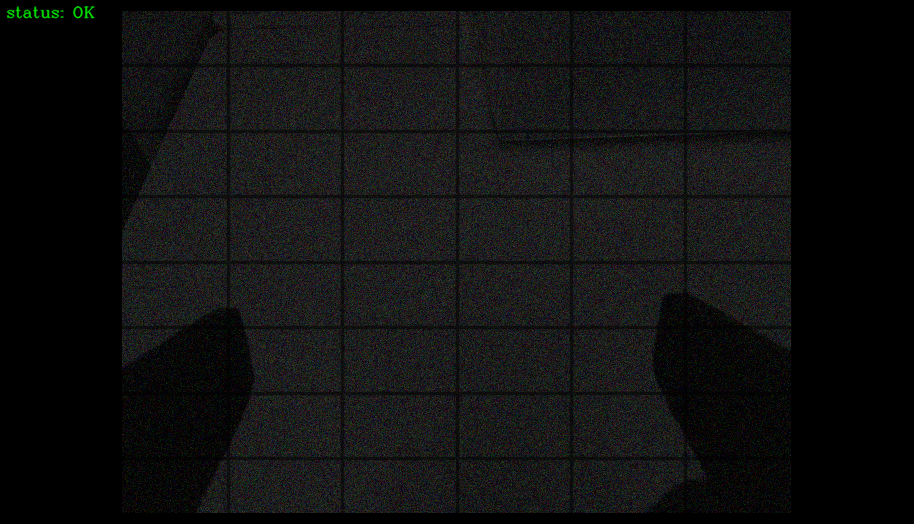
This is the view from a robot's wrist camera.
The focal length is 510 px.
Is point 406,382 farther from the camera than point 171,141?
nope

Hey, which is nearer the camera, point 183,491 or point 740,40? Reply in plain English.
Looking at point 183,491 and point 740,40, what sits nearer the lens is point 183,491.

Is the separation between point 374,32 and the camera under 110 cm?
yep

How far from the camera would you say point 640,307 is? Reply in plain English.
Relative to the camera, point 640,307 sits at a depth of 41.7 cm.

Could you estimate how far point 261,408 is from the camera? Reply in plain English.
The camera is separated from point 261,408 by 36.1 cm.

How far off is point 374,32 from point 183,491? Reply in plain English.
The estimated distance from point 374,32 to point 183,491 is 67.7 cm.

